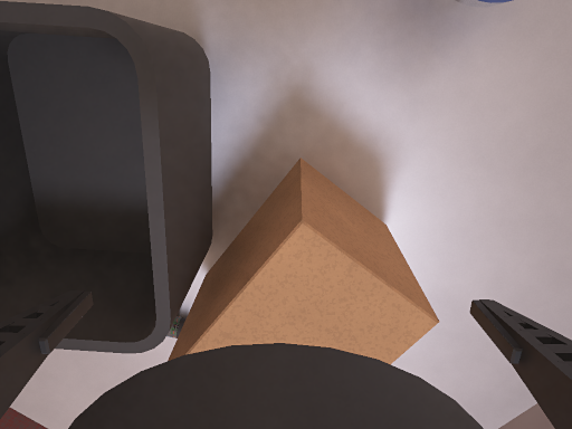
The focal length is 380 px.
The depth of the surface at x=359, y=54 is 0.205 m.
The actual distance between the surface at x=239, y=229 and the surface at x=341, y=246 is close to 0.115 m.
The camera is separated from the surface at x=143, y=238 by 0.246 m.
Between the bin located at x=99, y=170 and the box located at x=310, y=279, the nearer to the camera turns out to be the box.
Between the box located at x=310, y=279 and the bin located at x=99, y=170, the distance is 0.157 m.
